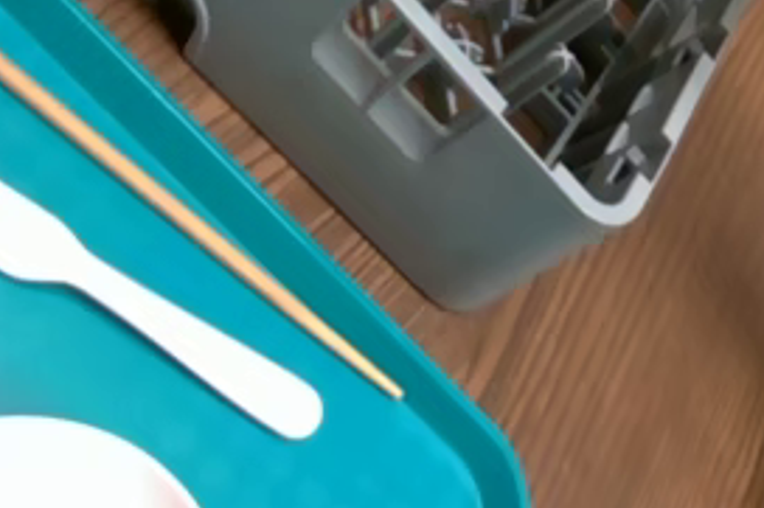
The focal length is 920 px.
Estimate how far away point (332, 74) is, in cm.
35.2
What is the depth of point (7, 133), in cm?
31.7
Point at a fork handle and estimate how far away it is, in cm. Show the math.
Pixel: (254, 383)
Endpoints: (76, 278), (316, 422)
Span in the image = sqrt((316 - 76)^2 + (422 - 278)^2) = 280 px
Physical span ≈ 10.1 cm
Depth = focal length * physical span / span in the image = 920 * 10.1 / 280 = 33.2 cm
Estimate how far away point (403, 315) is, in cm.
40.5
